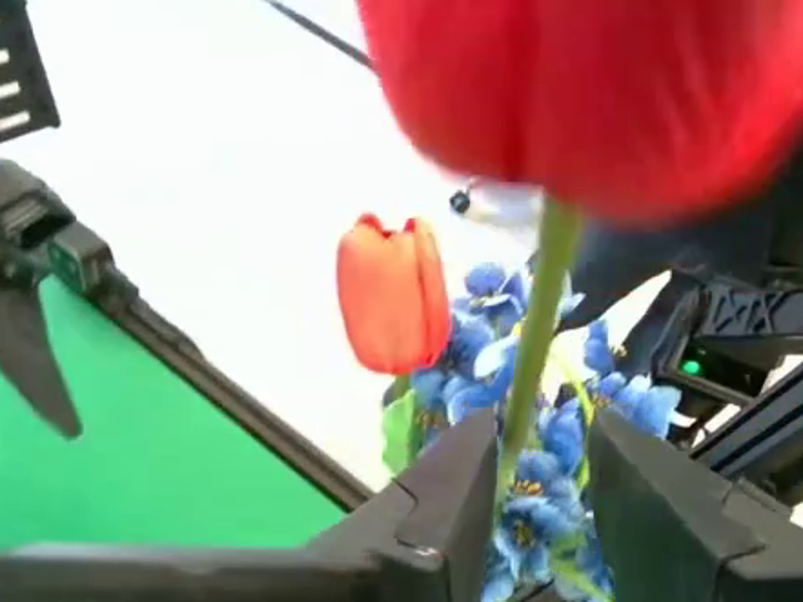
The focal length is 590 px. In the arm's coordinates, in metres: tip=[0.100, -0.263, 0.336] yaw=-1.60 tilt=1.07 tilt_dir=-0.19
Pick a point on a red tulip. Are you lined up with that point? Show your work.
Red tulip: at (390, 279)
Spot straight below the gripper: below the picture
Offset right in the picture: about -0.026 m
Offset up in the picture: about 0.069 m
Picture right, in the arm's axes = (cos(yaw), sin(yaw)) = (cos(-1.60), sin(-1.60)) = (-0.029, -1.000)
Picture up, in the arm's axes = (-sin(yaw), cos(yaw)) = (1.000, -0.029)
Move = offset right * picture right + offset up * picture up = -0.026 * (-0.029, -1.000) + 0.069 * (1.000, -0.029) = (0.070, 0.024) m
Target = tip + move = (0.100, -0.263) + (0.070, 0.024) = (0.170, -0.239) m
Length of the move = sqrt(0.070^2 + 0.024^2) = 0.074 m
Lined up (within 0.02 m)? 0.074 >= 0.02, so no
